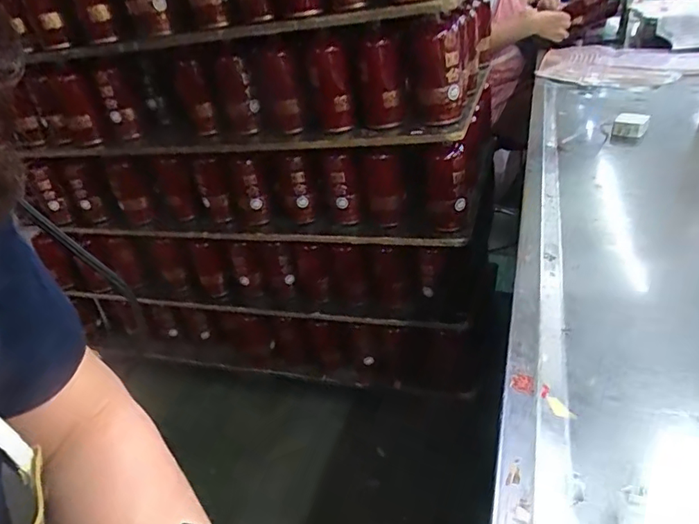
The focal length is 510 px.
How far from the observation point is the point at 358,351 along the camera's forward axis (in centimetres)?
123.5

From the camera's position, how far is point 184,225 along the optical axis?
1.232 meters

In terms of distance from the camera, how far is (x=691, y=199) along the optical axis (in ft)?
2.653

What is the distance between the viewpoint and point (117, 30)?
1.018 m

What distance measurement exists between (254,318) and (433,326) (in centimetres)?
45.1

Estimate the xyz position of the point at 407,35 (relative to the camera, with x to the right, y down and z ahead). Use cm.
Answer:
(9.3, -36.4, 82.3)

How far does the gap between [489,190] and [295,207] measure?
0.487 meters

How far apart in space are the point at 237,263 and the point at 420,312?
44.9 cm

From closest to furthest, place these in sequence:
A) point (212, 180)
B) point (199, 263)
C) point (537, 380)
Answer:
point (537, 380), point (212, 180), point (199, 263)

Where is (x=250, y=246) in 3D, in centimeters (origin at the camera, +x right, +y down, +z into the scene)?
(-23.1, -3.7, 119.7)

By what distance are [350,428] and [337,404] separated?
6.8cm

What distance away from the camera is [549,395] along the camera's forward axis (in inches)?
14.78

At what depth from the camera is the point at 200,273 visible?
1.277m

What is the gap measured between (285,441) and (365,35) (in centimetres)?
97.9

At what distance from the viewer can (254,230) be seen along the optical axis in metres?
1.158

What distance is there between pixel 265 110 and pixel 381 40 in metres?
0.277

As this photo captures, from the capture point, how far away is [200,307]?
52.86 inches

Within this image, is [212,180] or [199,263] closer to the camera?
[212,180]

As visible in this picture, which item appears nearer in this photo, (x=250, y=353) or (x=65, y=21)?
(x=65, y=21)

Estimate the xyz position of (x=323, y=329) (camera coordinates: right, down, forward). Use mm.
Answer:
(-64, 165, 1250)

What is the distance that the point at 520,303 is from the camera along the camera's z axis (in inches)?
18.89

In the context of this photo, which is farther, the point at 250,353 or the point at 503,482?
the point at 250,353

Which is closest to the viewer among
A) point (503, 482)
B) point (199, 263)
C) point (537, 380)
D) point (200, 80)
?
point (503, 482)
